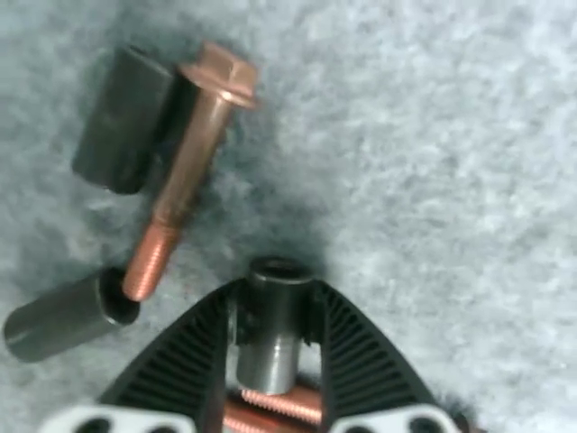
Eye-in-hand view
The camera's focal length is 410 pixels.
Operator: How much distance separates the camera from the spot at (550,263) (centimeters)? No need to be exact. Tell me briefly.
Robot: From the lens, the spot at (550,263) is about 12 cm away.
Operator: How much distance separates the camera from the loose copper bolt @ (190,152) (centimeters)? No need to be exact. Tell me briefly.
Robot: From the lens, the loose copper bolt @ (190,152) is about 11 cm away.
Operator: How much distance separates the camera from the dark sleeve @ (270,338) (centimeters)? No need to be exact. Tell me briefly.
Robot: From the lens, the dark sleeve @ (270,338) is about 11 cm away.
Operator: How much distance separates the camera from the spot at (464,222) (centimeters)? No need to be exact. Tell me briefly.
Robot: From the lens, the spot at (464,222) is about 12 cm away.
